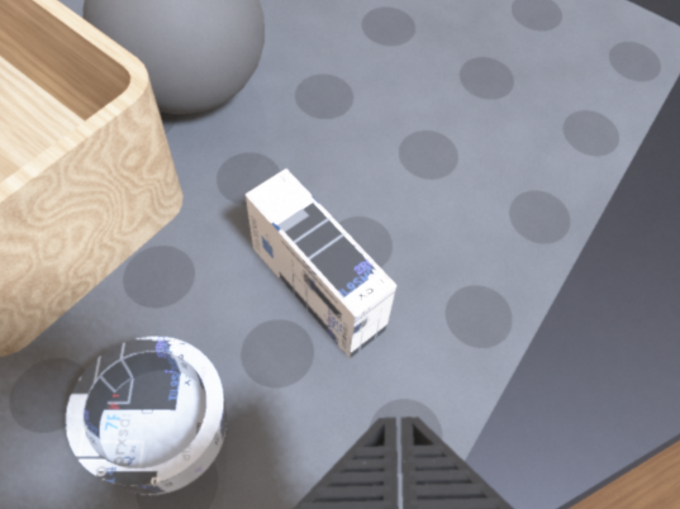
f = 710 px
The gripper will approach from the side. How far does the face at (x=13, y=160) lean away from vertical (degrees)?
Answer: About 90 degrees.
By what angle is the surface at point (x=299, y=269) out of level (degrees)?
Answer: About 90 degrees.
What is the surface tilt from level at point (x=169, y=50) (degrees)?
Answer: About 62 degrees.
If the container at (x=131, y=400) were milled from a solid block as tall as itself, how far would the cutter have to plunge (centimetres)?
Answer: About 1.7 cm.
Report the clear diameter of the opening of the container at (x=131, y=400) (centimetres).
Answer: About 3.6 cm.
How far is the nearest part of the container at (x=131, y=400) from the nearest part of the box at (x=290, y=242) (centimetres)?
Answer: About 4.0 cm.
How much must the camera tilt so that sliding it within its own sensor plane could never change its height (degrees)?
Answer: About 28 degrees.
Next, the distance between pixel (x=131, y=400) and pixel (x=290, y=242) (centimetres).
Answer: About 7.3 cm.
